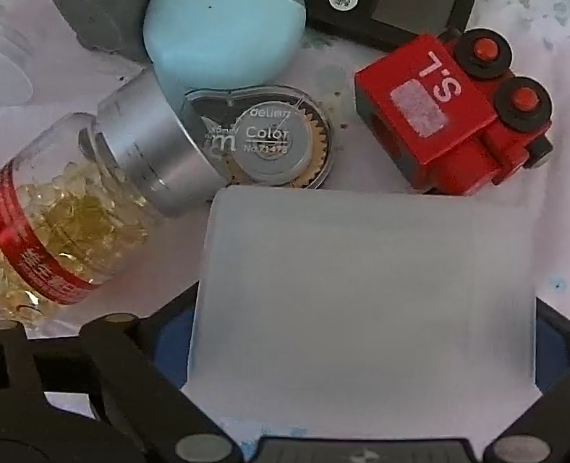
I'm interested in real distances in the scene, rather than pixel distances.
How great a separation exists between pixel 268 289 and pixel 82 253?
5.3 cm

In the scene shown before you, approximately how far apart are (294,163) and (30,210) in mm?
81

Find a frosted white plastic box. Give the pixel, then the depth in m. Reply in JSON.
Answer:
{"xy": [364, 287], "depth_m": 0.116}

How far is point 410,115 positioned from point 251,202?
0.187 feet

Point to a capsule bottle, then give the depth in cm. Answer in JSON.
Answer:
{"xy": [64, 221], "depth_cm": 13.1}

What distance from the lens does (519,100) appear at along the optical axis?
0.479 feet

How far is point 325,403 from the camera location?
0.108 meters

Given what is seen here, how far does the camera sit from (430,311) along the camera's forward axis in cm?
11.3

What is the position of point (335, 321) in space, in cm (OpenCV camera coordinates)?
(1.0, 1.9, 11.4)

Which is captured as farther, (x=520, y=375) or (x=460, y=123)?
(x=460, y=123)

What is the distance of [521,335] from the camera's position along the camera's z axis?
110 millimetres

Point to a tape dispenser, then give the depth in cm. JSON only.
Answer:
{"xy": [266, 134], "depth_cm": 17.0}

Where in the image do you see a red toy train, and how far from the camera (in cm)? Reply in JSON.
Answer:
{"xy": [450, 113], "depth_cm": 14.9}

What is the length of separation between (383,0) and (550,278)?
4.55 inches

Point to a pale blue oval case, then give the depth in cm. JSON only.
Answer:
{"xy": [223, 27], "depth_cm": 16.7}

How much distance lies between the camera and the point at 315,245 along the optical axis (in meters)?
0.120

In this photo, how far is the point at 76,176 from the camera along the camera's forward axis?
129 millimetres

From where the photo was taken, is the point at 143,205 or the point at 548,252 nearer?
the point at 143,205

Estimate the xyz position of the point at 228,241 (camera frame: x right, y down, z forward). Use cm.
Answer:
(-1.3, 0.2, 12.2)

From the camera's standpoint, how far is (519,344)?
0.109 m

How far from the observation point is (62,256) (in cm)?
13.3
